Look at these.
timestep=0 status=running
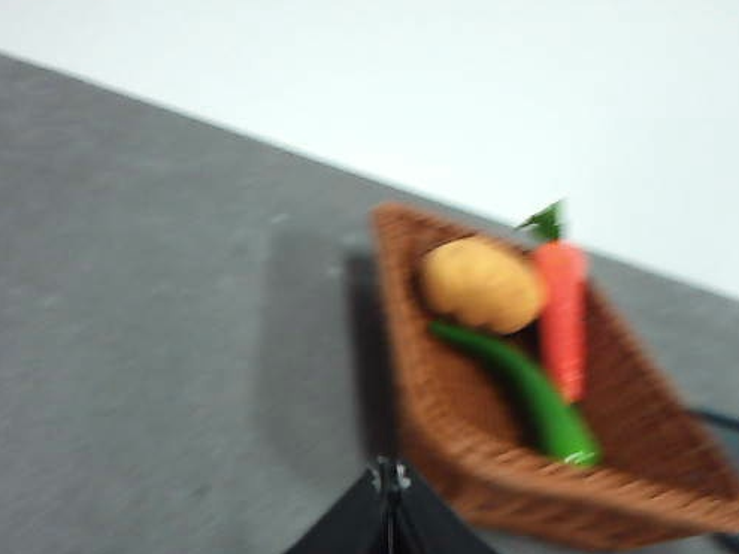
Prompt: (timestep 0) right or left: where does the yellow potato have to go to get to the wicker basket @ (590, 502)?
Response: right

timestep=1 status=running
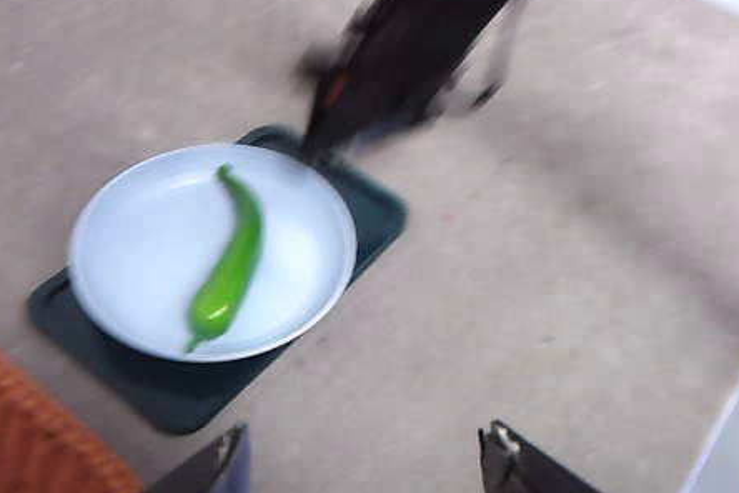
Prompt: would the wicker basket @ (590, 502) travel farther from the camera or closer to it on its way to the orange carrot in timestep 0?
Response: farther

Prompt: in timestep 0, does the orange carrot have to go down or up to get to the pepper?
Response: down

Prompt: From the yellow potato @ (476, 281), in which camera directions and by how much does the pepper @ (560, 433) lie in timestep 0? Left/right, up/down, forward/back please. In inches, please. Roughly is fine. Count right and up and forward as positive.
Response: 1, -4, -4

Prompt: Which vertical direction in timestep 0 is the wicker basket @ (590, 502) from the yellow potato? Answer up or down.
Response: down

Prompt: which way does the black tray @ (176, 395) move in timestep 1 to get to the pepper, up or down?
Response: up

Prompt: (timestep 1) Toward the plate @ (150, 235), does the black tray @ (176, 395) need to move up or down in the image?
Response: up

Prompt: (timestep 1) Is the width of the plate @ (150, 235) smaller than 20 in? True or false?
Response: True

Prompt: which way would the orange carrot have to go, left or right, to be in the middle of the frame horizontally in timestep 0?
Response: left

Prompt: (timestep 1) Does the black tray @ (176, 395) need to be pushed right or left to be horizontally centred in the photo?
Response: right

